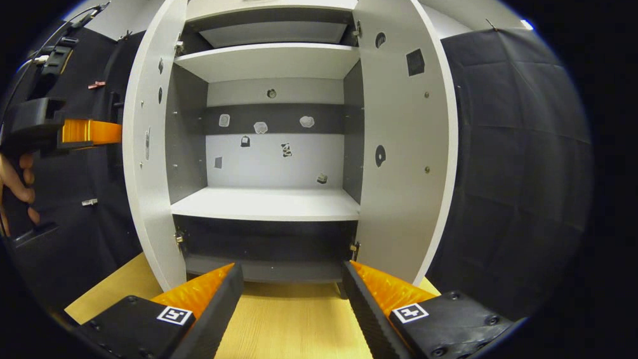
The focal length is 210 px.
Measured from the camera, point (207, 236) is 590 millimeters away.
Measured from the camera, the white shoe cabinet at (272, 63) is 478 millimeters away.
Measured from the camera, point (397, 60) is 239 millimeters away.
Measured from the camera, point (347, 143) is 620 millimeters away.
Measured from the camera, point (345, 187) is 646 millimeters away.
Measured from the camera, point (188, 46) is 376 millimeters away.
